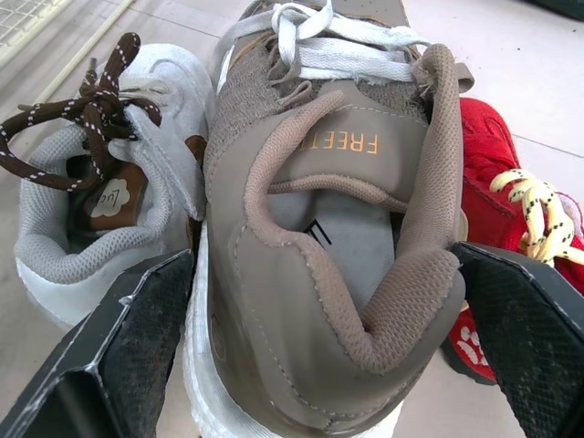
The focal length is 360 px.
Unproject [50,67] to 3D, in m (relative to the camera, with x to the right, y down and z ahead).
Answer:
(-0.138, -0.088, 0.200)

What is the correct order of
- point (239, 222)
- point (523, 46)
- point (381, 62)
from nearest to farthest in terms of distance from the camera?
point (239, 222), point (381, 62), point (523, 46)

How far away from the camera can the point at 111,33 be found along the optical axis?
22.4 cm

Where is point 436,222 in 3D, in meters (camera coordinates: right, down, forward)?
(0.036, 0.000, 0.089)

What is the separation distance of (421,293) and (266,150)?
5.0 cm

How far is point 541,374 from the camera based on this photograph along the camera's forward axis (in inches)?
2.57

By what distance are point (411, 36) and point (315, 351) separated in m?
0.114

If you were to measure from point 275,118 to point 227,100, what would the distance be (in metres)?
0.036

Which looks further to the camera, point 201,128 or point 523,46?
point 523,46

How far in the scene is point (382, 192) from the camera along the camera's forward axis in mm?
104

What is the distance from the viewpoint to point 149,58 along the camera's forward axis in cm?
16.2

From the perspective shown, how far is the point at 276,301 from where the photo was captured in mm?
73

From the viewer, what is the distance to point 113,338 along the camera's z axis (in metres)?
0.060

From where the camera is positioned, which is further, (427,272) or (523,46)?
(523,46)

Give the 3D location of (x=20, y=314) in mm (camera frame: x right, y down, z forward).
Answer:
(-110, 38, 142)

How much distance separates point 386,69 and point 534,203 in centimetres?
6.6

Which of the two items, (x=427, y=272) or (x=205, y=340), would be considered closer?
(x=427, y=272)

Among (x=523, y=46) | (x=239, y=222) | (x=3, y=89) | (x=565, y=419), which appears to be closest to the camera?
(x=565, y=419)

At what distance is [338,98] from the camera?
0.346 feet

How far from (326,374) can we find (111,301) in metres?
0.043

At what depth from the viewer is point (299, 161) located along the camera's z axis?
106 mm

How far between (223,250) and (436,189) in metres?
0.057

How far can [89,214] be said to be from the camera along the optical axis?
120 mm
